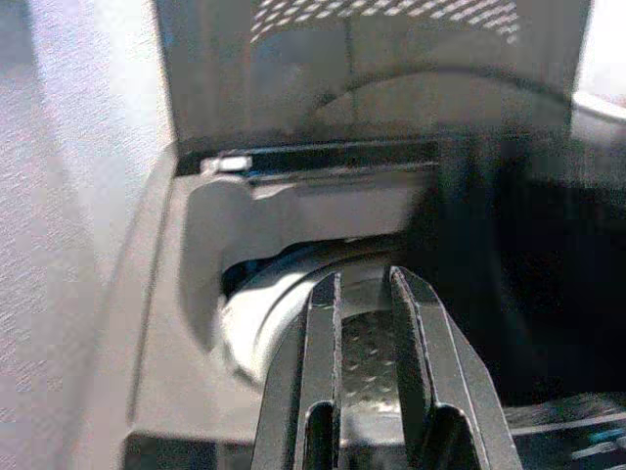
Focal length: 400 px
**Question:** Which is more close to camera, the point at (160, 418) or the point at (254, 215)?
(A) the point at (254, 215) (B) the point at (160, 418)
**Answer:** (B) the point at (160, 418)

**Question:** Of the two, the point at (192, 112) and the drum at (263, 312), which one is farther back?
(A) the drum at (263, 312) (B) the point at (192, 112)
**Answer:** (A) the drum at (263, 312)

**Question:** Which is the more faraway one, the point at (292, 165) or the point at (211, 410)?
(A) the point at (211, 410) (B) the point at (292, 165)
**Answer:** (B) the point at (292, 165)

**Question:** What's the depth to the point at (281, 82)?
(A) 95.7 inches (B) 14.9 inches (C) 27.7 inches (D) 51.5 inches
**Answer:** (B) 14.9 inches

**Question:** How far into the scene is the point at (589, 51), counting from the camera?
(A) 16.6 inches (B) 34.5 inches (C) 71.9 inches
**Answer:** (A) 16.6 inches

**Question:** Straight-line distance, the point at (160, 418) to the drum at (263, 312)?
(A) 6.0 inches (B) 10.4 inches
**Answer:** (B) 10.4 inches

**Question:** If you stretched a string from the point at (211, 410) straight to the point at (589, 51), how long would it be?
(A) 19.4 inches (B) 5.7 inches (C) 10.5 inches (D) 35.7 inches
**Answer:** (A) 19.4 inches

